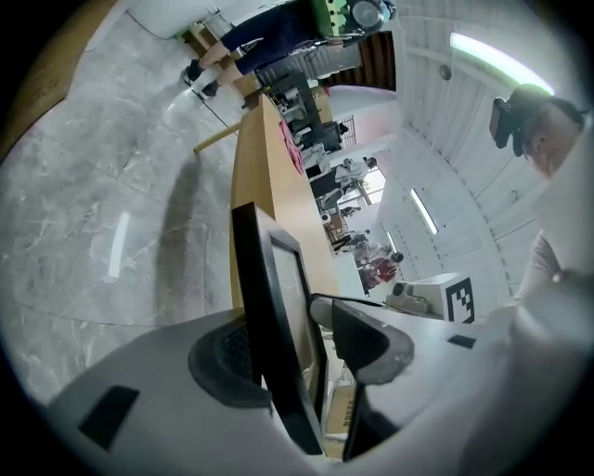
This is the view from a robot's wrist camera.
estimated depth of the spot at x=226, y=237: 653 millimeters
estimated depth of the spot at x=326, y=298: 128 millimeters
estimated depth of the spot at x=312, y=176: 2623 millimeters
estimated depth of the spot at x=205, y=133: 652 millimeters
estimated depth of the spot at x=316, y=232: 411 millimeters
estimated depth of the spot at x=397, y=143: 2548 millimeters
